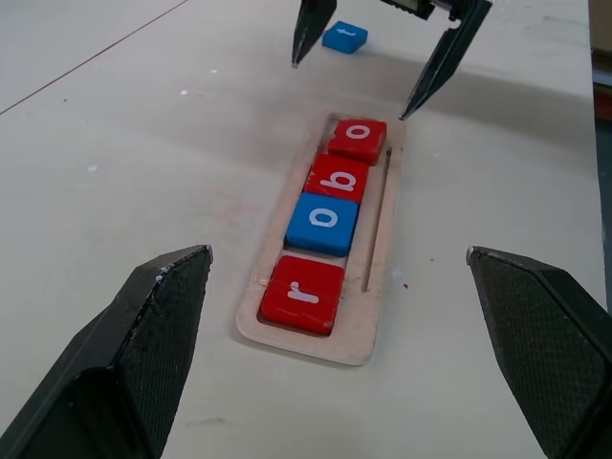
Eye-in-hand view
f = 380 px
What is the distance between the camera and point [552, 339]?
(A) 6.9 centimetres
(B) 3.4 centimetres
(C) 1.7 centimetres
(A)
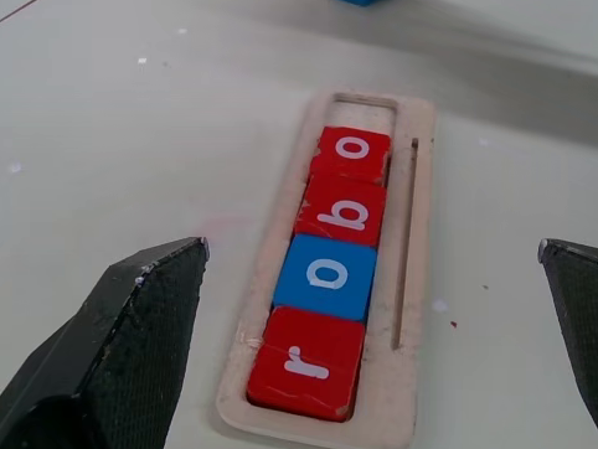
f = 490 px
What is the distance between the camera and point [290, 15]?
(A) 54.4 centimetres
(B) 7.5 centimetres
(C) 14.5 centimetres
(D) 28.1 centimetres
(D)
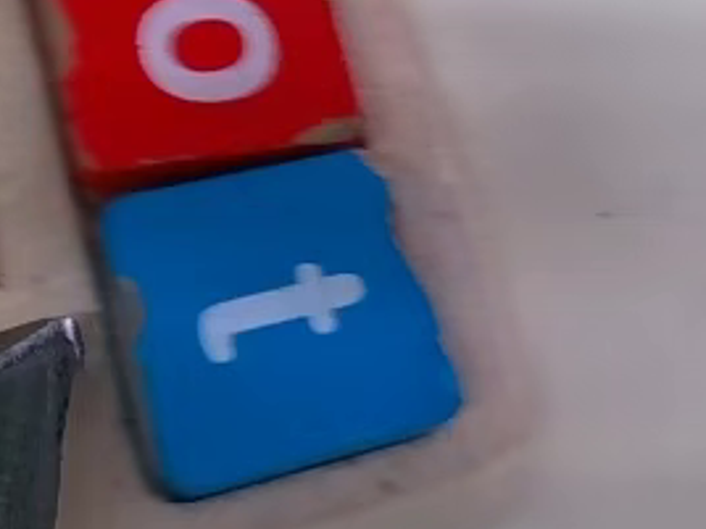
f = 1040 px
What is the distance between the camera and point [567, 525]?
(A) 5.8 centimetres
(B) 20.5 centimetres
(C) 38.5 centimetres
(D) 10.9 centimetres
(D)
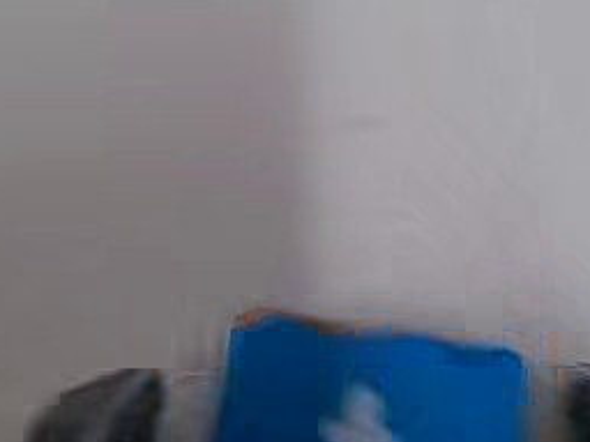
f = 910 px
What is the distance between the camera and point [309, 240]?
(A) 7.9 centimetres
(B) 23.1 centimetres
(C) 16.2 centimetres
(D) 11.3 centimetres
(D)
